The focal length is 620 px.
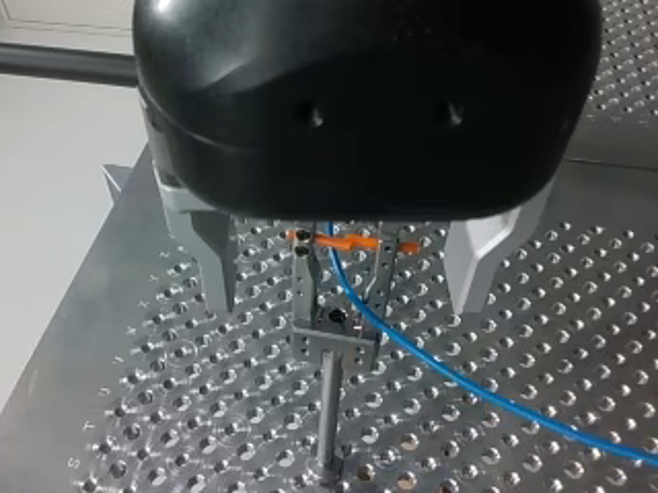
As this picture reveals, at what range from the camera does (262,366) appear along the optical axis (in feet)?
1.13

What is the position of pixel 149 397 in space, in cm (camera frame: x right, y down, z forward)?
(-9.7, 8.1, 33.1)

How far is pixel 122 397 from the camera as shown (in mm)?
328

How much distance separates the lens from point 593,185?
1.475ft

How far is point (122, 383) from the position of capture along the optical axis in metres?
0.33

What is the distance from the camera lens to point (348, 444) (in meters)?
0.32

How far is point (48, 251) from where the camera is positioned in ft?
4.46

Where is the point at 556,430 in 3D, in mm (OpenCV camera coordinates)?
(115, 93, 321)

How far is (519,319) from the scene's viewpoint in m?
0.37

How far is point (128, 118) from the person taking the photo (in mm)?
1664

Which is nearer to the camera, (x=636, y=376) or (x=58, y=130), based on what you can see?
(x=636, y=376)

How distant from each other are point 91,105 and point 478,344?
62.12 inches

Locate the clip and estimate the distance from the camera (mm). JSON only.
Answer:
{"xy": [356, 243], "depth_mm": 186}

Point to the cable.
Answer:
[434,362]

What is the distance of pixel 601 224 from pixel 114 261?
0.32 metres

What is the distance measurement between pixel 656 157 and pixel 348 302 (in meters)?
0.27

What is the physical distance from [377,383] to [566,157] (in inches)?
9.48

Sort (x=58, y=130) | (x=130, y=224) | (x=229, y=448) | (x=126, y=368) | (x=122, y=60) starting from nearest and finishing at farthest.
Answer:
(x=229, y=448) < (x=126, y=368) < (x=130, y=224) < (x=122, y=60) < (x=58, y=130)

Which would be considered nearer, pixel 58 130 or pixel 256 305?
pixel 256 305
